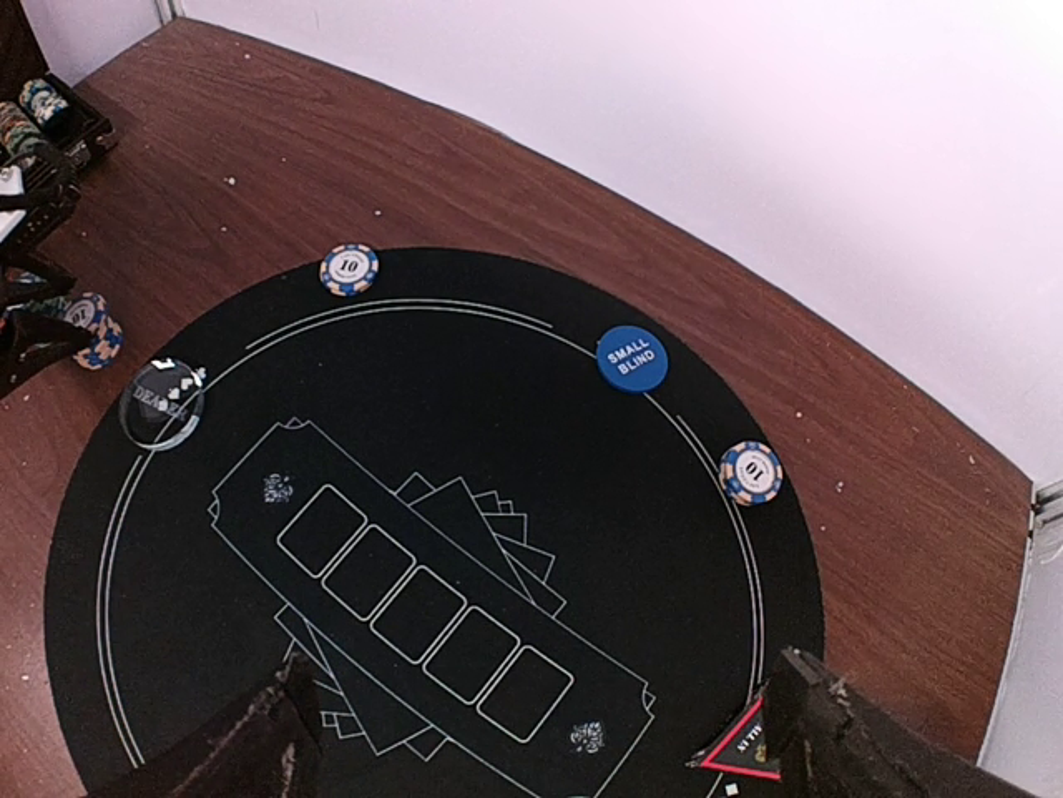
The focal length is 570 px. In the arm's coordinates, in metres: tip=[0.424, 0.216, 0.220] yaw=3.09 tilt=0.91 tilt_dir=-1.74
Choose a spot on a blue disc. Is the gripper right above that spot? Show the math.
Blue disc: pixel (633, 358)
Where the gripper would land: (490, 681)
Offset right in the image ~ 0.088 m
Offset up in the image ~ 0.198 m
Image right, in the arm's axes = (cos(yaw), sin(yaw)) = (cos(3.09), sin(3.09)) = (-0.999, 0.052)
Image up, in the arm's axes = (-sin(yaw), cos(yaw)) = (-0.052, -0.999)
Move = offset right * image right + offset up * image up = 0.088 * (-0.999, 0.052) + 0.198 * (-0.052, -0.999) = (-0.098, -0.193) m
Target = tip + move = (0.424, 0.216) + (-0.098, -0.193) = (0.326, 0.023) m
Length of the move = sqrt((-0.098)**2 + (-0.193)**2) = 0.216 m
Lined up (within 0.02 m)? 0.216 >= 0.02, so no
